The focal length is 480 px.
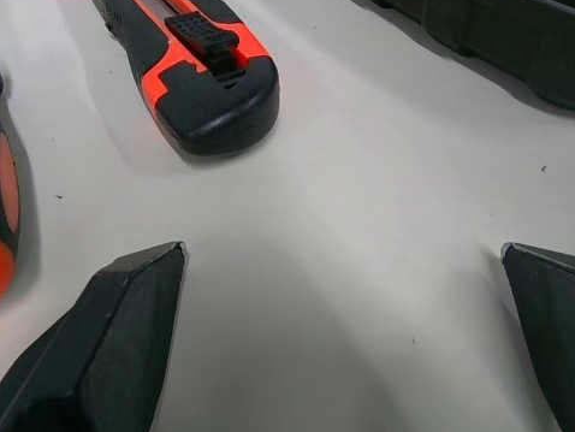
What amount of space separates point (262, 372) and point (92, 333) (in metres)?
0.038

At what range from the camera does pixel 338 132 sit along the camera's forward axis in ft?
0.455

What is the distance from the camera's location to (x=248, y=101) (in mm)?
124

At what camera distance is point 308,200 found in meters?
0.122

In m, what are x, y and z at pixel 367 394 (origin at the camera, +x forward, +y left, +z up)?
(0.089, -0.015, -0.034)

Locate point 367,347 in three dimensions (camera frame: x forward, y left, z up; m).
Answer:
(0.095, -0.016, -0.027)

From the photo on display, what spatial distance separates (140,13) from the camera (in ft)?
0.509

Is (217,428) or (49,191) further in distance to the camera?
(49,191)

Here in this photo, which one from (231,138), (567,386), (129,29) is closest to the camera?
(567,386)

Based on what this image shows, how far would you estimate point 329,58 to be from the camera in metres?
0.166

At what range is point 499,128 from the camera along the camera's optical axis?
0.140 metres

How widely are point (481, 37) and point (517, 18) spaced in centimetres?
1.5

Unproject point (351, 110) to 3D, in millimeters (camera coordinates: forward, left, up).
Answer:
(145, -20, 32)

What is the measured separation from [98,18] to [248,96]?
10.0 cm

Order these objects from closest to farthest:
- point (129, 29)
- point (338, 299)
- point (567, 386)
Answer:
point (567, 386) < point (338, 299) < point (129, 29)

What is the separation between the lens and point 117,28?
0.534 ft

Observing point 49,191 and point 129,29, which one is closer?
point 49,191

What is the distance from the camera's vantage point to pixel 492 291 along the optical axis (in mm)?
102

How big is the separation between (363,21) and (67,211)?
128mm

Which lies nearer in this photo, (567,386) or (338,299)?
(567,386)

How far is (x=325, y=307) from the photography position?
10.1 cm

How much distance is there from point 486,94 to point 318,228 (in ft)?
0.258

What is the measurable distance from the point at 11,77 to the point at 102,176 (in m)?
0.062
